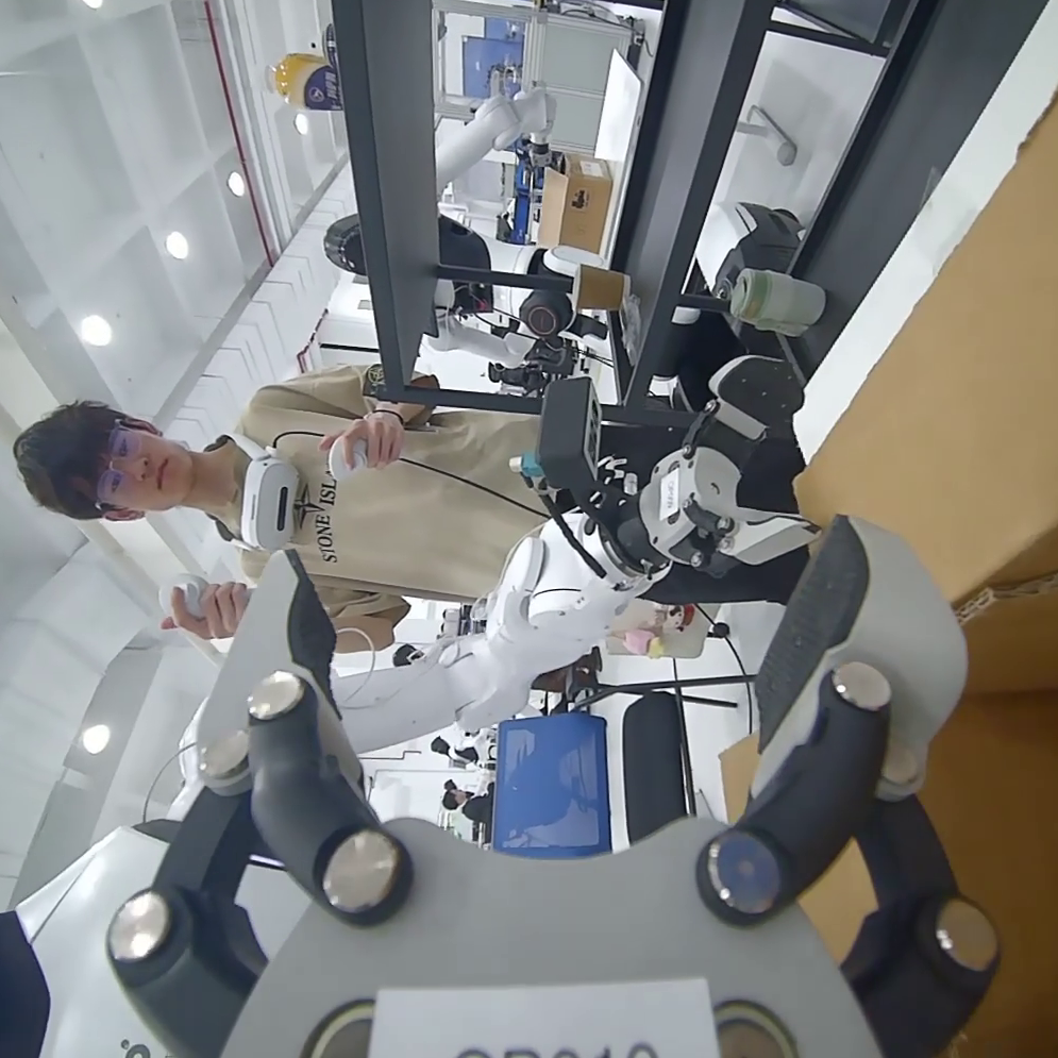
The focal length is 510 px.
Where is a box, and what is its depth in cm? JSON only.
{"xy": [576, 200], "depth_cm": 148.5}
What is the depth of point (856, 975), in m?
0.07
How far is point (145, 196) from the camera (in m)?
3.42
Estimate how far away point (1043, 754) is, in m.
0.21
